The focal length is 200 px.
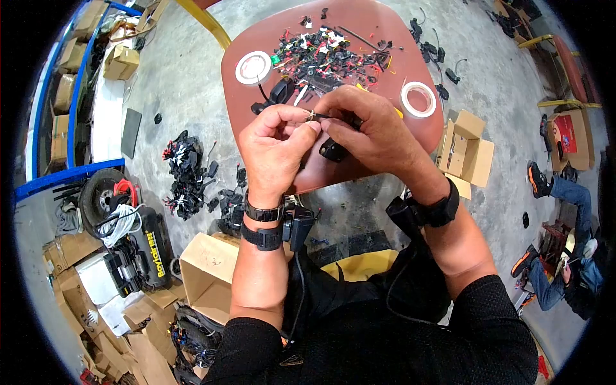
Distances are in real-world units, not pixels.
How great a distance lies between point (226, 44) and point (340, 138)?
15.85 inches

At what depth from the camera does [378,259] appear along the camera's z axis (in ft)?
1.770

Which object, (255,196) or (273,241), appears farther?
(273,241)

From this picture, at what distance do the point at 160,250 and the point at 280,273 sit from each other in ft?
3.538

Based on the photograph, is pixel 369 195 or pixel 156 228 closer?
pixel 369 195

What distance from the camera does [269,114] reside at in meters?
0.198

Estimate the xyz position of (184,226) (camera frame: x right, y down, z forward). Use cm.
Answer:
(-74.7, 17.8, 95.6)

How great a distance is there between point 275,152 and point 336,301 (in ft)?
1.248

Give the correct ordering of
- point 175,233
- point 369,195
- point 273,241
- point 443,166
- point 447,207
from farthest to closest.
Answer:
point 175,233 > point 369,195 > point 443,166 > point 273,241 > point 447,207

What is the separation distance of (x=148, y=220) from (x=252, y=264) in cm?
96.5

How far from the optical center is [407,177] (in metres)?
0.208

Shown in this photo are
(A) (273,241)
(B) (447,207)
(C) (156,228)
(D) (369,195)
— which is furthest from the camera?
(C) (156,228)

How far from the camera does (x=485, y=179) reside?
558mm

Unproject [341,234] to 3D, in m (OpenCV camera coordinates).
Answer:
(0.121, 0.163, 0.825)

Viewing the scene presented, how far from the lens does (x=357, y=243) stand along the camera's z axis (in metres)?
0.743

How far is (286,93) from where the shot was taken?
282 mm

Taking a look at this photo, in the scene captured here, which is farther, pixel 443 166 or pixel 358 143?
pixel 443 166

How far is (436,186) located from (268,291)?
279 millimetres

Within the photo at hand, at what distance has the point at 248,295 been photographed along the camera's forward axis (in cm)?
27.1

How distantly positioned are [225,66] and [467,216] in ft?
1.655

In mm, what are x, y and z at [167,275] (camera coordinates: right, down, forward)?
(-928, 511, 930)

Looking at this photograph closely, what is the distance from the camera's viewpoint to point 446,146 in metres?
0.555

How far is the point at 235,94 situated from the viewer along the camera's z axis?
1.048 feet
